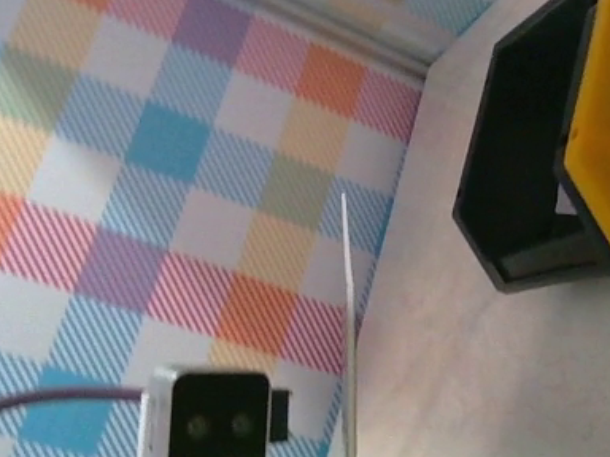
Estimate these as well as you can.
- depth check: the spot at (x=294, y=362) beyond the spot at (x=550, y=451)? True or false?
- true
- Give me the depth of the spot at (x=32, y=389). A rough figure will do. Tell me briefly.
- Its depth is about 0.72m.
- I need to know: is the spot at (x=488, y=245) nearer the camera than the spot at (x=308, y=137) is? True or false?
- true
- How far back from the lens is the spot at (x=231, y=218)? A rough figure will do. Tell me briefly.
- I'd say 0.82m.
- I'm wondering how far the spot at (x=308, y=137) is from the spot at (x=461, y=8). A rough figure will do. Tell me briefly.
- Somewhere around 0.26m.
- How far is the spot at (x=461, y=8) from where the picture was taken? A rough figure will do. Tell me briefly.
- I'd say 0.79m.
